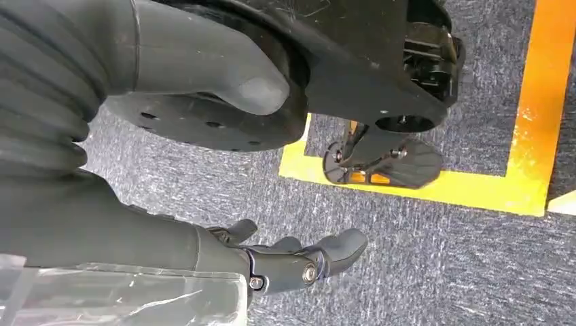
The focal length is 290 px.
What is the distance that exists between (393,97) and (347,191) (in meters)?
0.436

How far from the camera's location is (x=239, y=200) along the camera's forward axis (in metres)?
0.749

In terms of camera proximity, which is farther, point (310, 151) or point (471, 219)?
point (310, 151)

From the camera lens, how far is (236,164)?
77.8 centimetres

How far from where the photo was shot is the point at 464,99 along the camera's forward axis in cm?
53.0

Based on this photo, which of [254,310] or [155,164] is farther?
[155,164]

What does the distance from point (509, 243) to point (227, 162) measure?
0.629m

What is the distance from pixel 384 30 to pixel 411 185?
0.424m

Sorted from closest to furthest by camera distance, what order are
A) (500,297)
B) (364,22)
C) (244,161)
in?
(364,22)
(500,297)
(244,161)

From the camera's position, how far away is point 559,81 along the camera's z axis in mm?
466

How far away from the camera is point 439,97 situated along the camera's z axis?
210mm

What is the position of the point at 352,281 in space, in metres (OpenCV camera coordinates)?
(0.125, 0.226, 0.568)

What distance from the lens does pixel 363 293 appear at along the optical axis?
55.4 centimetres

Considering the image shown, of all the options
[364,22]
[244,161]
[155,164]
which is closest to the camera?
[364,22]

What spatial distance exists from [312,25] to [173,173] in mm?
845

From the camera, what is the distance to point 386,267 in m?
0.544

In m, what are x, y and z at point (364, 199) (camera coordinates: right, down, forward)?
(0.152, 0.069, 0.591)

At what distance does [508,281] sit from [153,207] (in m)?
0.892

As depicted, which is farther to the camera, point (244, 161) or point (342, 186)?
point (244, 161)

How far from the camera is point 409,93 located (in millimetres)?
182

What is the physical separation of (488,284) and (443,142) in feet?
0.800

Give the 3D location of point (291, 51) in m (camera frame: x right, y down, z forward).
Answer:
(0.001, -0.056, 0.144)

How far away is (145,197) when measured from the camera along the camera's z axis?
94.2 cm
